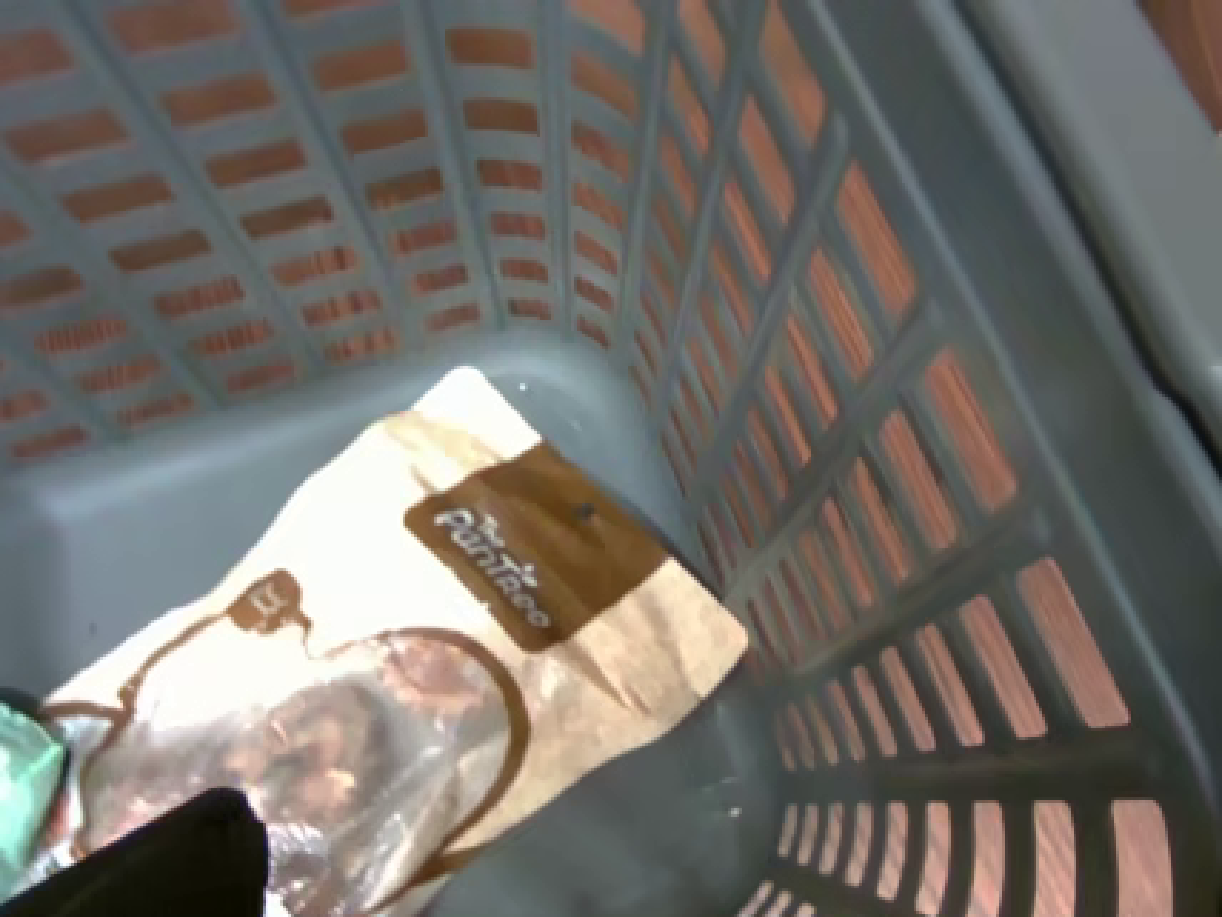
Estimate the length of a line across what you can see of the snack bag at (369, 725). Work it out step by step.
Actual size ~ 12.2 cm
Edge pixels: (237, 569), (475, 850)
Size in pixels = sqrt((475 - 237)**2 + (850 - 569)**2) = 368 px
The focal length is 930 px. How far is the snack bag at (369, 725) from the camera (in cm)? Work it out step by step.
Depth = focal length * actual size / size in pixels = 930 * 12.2 / 368 = 30.8 cm
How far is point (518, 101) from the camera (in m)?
0.238
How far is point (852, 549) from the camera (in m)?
0.195
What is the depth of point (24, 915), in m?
0.068
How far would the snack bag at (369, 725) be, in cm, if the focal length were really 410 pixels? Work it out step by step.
Depth = focal length * actual size / size in pixels = 410 * 12.2 / 368 = 13.6 cm
